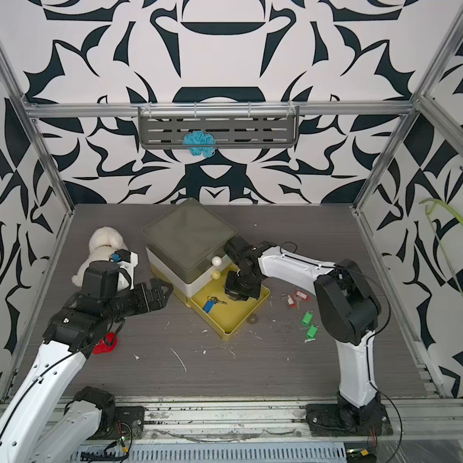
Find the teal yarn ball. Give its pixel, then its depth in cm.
(200, 142), 92.9 cm
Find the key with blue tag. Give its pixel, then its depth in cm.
(210, 303), 95.5 cm
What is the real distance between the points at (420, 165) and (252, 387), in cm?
82.7
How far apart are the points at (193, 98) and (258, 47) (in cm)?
22.7
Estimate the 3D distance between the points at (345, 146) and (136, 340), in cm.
94.8
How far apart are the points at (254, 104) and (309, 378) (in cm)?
80.4
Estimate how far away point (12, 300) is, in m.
0.906
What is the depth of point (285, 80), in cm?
89.9
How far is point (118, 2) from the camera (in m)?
0.745
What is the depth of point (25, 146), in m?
0.989
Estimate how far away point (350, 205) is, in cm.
126.7
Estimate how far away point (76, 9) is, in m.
0.750
